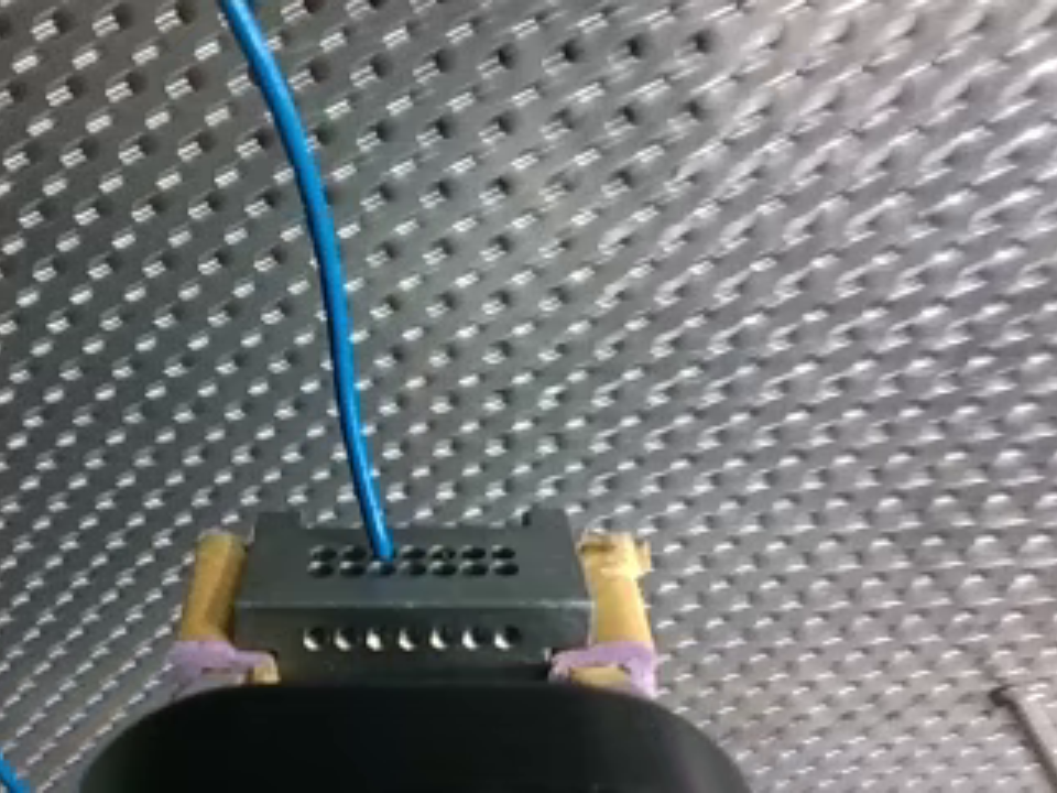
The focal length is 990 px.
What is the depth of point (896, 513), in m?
0.390
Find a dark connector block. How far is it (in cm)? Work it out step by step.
Pixel: (411, 622)
Opposite edges: (235, 598), (585, 593)
Apparent size = sqrt((585 - 235)^2 + (598 - 593)^2) = 350 px
Actual size ≈ 4.0 cm
Depth = focal length * actual size / apparent size = 990 * 4.0 / 350 = 11.3 cm
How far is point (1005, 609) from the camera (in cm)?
41.2
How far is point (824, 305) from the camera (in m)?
0.350
